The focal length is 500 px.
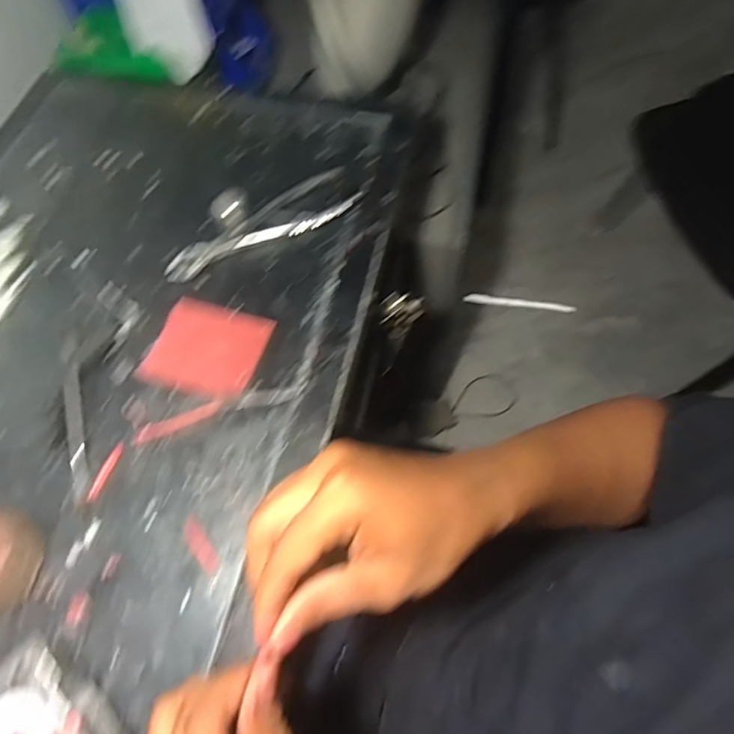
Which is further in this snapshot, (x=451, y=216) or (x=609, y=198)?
(x=609, y=198)

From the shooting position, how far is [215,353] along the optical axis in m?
0.448

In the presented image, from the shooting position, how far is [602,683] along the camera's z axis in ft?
0.832

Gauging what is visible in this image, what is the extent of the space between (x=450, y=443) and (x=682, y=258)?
724 mm

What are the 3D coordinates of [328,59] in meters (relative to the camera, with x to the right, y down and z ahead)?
(-0.050, -0.398, 0.652)

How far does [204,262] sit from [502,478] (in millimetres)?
352

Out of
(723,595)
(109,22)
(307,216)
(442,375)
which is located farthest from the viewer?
(442,375)

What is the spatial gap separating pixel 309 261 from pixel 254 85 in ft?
1.747

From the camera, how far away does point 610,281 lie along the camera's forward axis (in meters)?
1.335

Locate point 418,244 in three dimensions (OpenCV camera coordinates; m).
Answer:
(0.071, -0.170, 0.700)

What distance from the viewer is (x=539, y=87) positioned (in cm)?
132.7

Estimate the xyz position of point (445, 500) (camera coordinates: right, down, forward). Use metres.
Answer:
(0.039, 0.067, 0.252)

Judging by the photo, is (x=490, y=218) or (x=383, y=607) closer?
(x=383, y=607)

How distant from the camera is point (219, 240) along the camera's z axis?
1.637ft

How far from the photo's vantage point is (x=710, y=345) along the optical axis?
1259mm

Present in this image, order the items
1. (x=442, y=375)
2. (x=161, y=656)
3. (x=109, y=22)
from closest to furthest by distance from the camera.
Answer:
1. (x=161, y=656)
2. (x=109, y=22)
3. (x=442, y=375)

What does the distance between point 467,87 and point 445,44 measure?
0.078m

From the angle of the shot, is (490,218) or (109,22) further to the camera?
(490,218)

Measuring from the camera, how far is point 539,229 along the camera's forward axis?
1.347 meters

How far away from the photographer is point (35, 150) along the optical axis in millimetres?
574

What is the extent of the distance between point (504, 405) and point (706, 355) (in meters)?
0.554

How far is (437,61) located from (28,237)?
26.14 inches

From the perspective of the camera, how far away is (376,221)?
0.508 m
